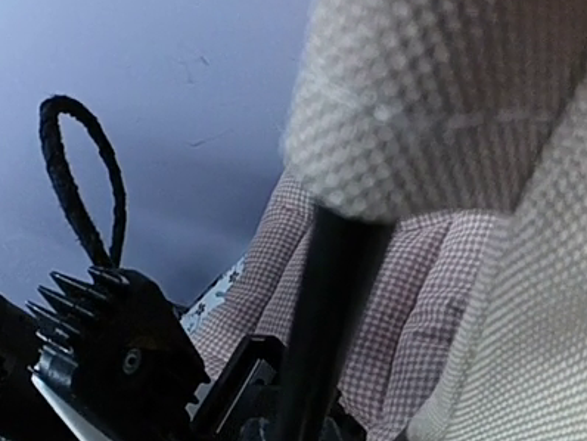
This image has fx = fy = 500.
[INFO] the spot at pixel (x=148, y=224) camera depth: 0.684 m
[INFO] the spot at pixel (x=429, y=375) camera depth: 0.322 m
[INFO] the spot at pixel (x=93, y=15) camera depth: 0.537 m
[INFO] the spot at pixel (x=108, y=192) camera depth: 0.643 m
